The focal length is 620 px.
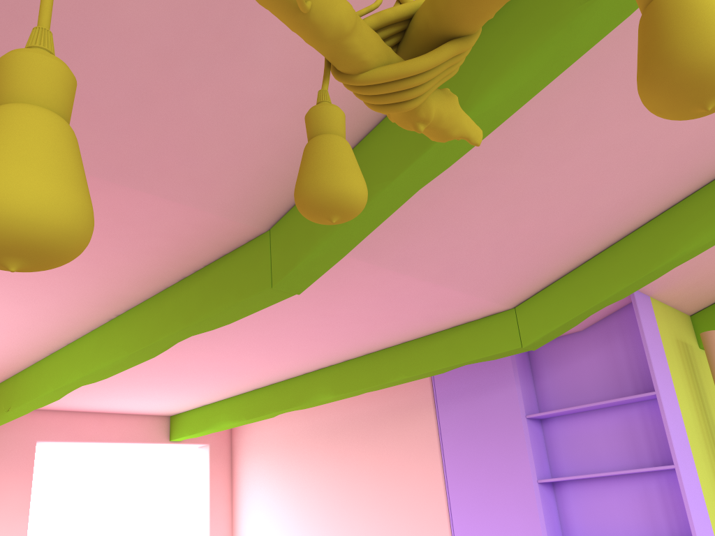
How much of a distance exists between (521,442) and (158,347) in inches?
111

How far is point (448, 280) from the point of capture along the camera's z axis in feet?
11.5

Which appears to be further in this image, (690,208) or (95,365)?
(95,365)

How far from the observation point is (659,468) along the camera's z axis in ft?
13.1

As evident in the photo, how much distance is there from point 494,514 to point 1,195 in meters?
4.87

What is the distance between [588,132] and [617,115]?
13 cm

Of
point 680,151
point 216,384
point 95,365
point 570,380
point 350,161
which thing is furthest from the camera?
point 216,384

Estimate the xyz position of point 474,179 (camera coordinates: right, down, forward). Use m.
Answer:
(0.53, -0.43, 2.78)

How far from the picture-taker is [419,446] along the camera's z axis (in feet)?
17.6

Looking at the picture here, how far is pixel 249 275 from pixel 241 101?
34.2 inches

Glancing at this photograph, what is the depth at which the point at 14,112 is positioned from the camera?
45 centimetres

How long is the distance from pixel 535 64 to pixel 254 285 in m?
1.43

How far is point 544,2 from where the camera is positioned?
6.23 ft

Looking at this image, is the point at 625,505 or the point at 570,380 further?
the point at 570,380

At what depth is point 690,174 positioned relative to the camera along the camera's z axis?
128 inches

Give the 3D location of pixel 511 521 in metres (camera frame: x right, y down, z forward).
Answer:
(1.15, 1.84, 4.61)

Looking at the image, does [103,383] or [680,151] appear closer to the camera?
[680,151]

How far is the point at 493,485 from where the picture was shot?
15.7 feet

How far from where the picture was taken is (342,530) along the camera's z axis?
5785 mm

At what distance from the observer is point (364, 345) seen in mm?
4646

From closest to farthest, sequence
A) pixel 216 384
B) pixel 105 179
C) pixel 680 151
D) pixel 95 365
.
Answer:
pixel 105 179, pixel 680 151, pixel 95 365, pixel 216 384

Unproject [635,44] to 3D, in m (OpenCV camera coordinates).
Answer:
(1.05, -0.87, 2.34)

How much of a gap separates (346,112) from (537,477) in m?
3.42
